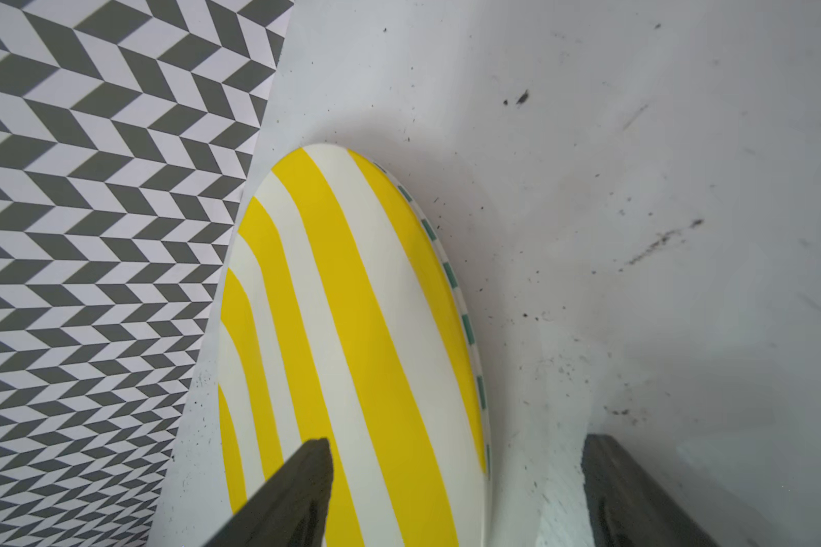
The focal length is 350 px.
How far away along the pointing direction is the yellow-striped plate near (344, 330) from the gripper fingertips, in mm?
about 59 mm
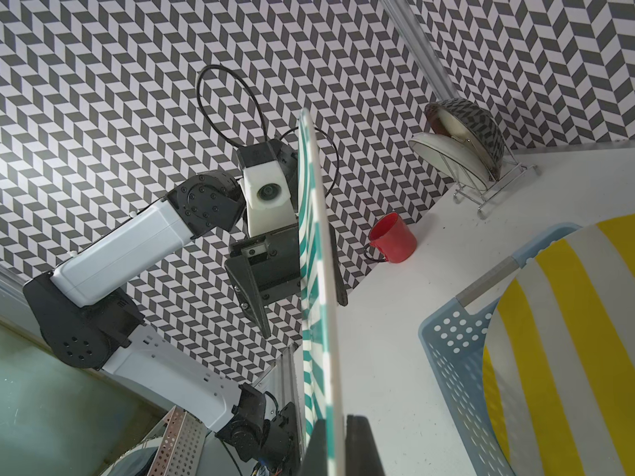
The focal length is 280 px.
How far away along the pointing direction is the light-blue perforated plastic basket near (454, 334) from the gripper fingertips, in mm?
about 238 mm
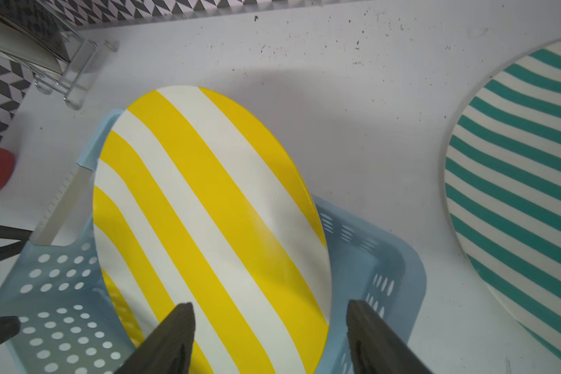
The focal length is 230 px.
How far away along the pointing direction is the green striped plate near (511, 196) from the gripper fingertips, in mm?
about 95 mm
